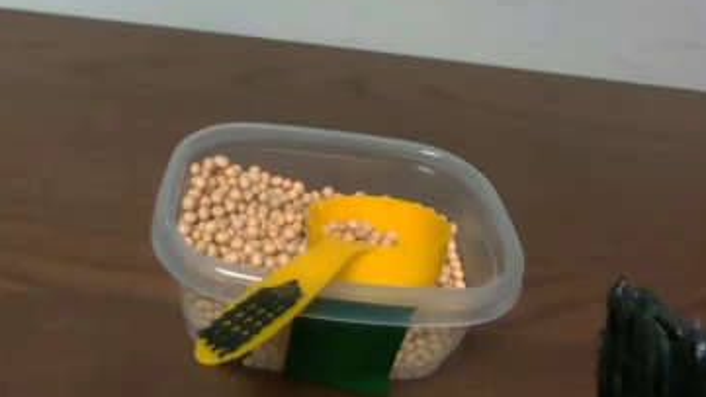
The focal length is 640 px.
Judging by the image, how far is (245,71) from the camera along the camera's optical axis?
539 mm

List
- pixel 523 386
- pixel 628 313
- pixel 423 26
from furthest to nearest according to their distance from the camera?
pixel 423 26 > pixel 523 386 > pixel 628 313

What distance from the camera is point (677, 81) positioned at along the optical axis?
68.9 centimetres

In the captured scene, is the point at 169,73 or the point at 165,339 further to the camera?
the point at 169,73

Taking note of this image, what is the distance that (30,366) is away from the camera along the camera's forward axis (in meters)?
0.27

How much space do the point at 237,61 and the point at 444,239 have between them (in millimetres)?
311

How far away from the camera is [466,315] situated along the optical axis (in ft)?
0.85

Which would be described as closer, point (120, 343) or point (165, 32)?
point (120, 343)

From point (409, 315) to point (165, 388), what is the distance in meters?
0.11

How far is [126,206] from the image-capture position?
0.37m

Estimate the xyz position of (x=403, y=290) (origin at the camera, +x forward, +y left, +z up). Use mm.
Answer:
(254, -19, -35)

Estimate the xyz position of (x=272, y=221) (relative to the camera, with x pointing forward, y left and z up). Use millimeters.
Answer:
(305, 39, -11)

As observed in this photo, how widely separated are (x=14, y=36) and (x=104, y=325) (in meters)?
0.34

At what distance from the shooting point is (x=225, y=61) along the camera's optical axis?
54.6 cm

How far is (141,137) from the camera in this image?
425 mm

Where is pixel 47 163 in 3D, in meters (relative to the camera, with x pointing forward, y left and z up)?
(0.383, 0.194, 0.022)

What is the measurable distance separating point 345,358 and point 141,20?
42.4 cm

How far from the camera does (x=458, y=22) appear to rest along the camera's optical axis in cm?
61.8

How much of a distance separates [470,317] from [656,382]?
0.17m

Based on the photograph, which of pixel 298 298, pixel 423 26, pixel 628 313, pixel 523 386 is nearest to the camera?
pixel 628 313

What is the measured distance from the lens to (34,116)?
421 mm

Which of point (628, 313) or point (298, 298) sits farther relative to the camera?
point (298, 298)

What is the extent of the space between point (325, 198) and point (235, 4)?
0.32m
